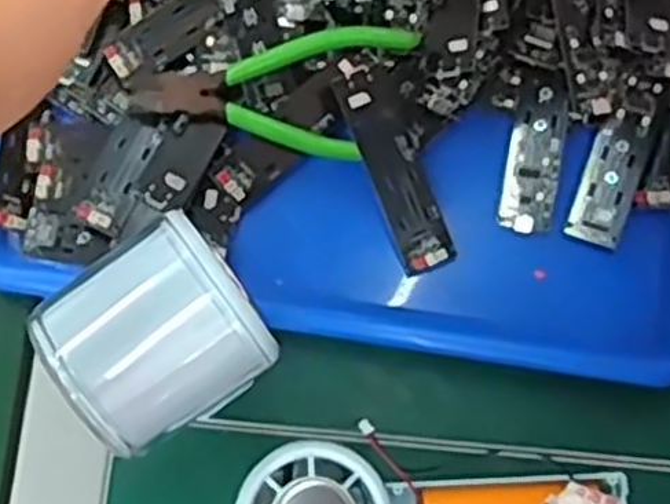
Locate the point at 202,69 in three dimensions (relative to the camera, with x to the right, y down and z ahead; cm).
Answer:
(-6.0, -8.2, 42.9)

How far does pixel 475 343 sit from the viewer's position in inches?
16.08

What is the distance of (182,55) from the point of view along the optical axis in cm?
43.3

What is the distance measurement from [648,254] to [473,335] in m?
0.08

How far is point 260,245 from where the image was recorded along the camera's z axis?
426 millimetres

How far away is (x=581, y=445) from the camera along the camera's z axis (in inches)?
16.26

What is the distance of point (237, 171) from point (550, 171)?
0.461ft

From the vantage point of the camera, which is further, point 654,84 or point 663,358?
point 654,84

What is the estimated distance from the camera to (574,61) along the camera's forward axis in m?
0.42

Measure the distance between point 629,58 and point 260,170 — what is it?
0.564 ft

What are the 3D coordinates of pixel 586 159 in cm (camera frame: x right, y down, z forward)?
(11.2, -4.2, 42.8)

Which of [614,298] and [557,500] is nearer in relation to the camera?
[557,500]

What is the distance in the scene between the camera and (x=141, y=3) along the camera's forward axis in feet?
1.44

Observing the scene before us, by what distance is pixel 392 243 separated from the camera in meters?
0.42

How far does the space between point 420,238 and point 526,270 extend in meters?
0.05

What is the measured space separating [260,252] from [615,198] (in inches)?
6.22

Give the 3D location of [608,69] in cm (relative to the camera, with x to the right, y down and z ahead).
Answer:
(12.2, -8.1, 42.6)

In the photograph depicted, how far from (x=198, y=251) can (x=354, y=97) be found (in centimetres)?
15.8

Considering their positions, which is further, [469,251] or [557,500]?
[469,251]

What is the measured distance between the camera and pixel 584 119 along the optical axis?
0.43m

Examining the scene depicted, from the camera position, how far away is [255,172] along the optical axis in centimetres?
42.9
